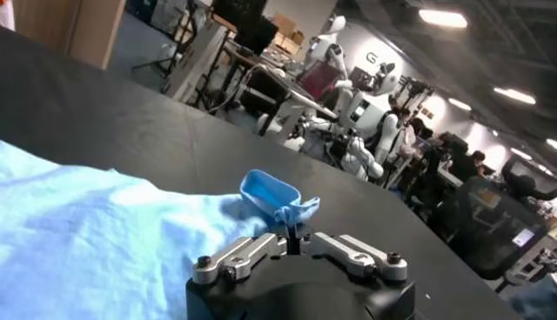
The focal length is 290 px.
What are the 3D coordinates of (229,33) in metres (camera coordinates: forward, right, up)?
(2.176, -0.383, 0.973)

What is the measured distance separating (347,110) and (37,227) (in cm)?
203.3

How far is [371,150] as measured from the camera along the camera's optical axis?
2031mm

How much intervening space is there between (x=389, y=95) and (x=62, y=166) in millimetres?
2033

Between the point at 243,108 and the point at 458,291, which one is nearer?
the point at 458,291

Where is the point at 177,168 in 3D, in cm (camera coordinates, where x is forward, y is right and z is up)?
(36.5, -13.0, -1.0)

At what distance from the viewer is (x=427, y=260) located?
21.94 inches

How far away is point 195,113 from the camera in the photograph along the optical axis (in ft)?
1.806

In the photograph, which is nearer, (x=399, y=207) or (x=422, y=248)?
(x=422, y=248)

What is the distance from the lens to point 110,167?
0.302 meters

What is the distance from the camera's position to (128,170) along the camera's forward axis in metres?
0.311

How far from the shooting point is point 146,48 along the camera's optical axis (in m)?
3.905

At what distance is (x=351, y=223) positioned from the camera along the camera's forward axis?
1.671ft

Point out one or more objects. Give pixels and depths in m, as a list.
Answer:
- cloth (96, 235): 0.216 m

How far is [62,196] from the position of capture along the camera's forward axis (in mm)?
235

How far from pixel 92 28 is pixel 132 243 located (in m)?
1.522

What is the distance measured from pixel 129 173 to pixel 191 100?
234.7 centimetres

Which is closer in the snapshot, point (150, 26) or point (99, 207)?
point (99, 207)
